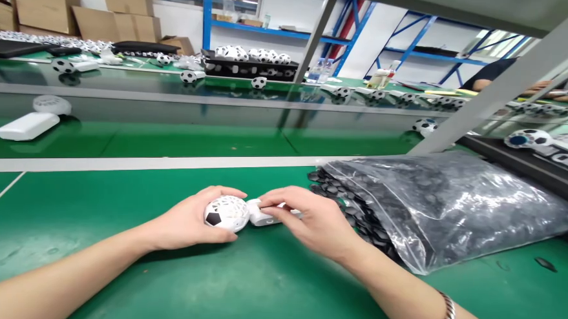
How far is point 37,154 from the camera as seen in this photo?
30.1cm

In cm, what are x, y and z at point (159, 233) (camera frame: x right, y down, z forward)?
(-12.7, 10.1, 18.9)

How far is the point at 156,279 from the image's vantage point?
0.646 feet

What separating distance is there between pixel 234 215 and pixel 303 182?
0.193 meters

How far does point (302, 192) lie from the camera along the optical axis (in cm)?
23.9

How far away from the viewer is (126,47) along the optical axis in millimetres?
1617

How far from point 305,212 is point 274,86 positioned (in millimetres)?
1117

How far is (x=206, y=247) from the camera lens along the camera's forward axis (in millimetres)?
246

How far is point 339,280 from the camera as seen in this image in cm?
26.3

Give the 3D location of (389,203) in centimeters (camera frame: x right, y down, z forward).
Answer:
(17.3, 9.8, 38.1)

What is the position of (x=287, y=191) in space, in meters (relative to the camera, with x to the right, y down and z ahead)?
(0.003, 0.048, 0.235)

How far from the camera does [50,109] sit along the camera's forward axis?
350 millimetres

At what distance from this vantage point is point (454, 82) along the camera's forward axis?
4.674 metres

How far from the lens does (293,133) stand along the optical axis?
3.595m
